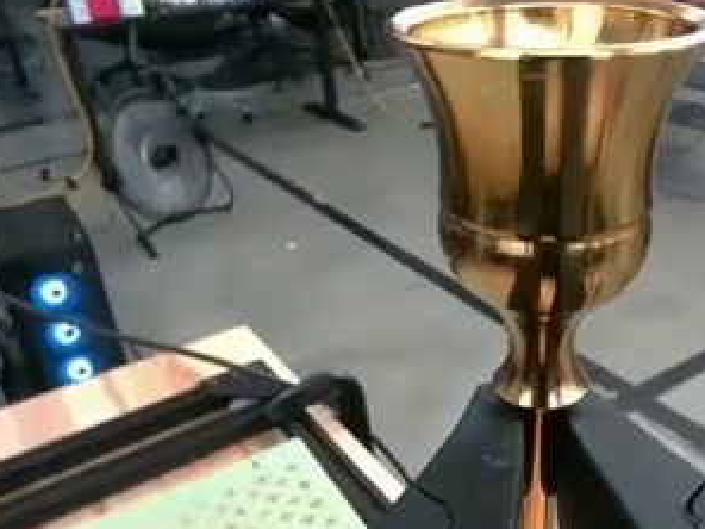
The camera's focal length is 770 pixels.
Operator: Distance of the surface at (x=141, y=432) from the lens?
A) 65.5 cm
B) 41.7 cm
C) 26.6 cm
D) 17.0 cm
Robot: A)
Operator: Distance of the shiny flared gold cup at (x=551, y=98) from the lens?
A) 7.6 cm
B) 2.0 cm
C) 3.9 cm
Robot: A)
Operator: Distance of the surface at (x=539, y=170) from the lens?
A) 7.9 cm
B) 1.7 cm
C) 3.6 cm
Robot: A)
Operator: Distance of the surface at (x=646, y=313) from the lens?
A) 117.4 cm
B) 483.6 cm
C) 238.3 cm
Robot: C)
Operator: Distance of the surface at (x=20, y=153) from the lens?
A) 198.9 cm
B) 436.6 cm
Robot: B)
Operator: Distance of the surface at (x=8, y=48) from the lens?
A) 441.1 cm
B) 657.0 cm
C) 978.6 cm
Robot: A)
